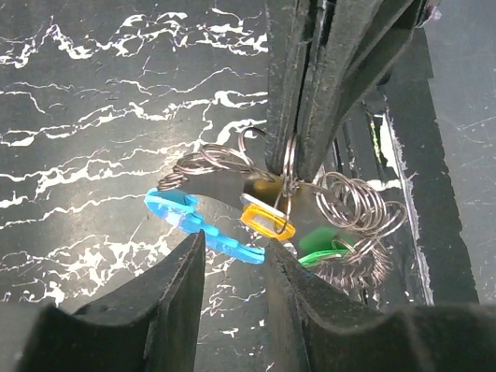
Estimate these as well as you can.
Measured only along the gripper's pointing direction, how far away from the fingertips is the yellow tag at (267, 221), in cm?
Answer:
0.6 centimetres.
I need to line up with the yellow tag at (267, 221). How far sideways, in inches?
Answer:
Right 0.6 inches.
